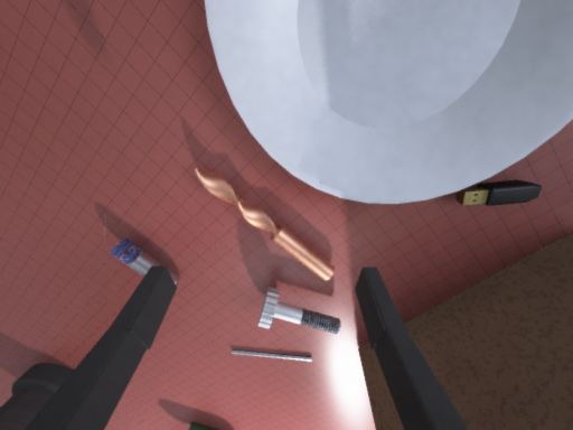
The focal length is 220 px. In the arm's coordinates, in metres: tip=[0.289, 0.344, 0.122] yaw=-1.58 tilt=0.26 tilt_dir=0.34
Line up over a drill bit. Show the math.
Drill bit: at (265, 223)
Going straight down, the gripper lands at: (274, 242)
Gap right in the picture ~ -0.005 m
Gap up in the picture ~ 0.014 m
Picture right, in the arm's axes = (cos(yaw), sin(yaw)) = (cos(-1.58), sin(-1.58)) = (-0.009, -1.000)
Picture up, in the arm's axes = (-sin(yaw), cos(yaw)) = (1.000, -0.009)
Move = gap right * picture right + gap up * picture up = -0.005 * (-0.009, -1.000) + 0.014 * (1.000, -0.009) = (0.014, 0.005) m
Target = tip + move = (0.289, 0.344) + (0.014, 0.005) = (0.303, 0.349) m
Length of the move = sqrt(0.014**2 + 0.005**2) = 0.015 m
Lined up before the move (within 0.02 m)? 0.015 < 0.02, so yes
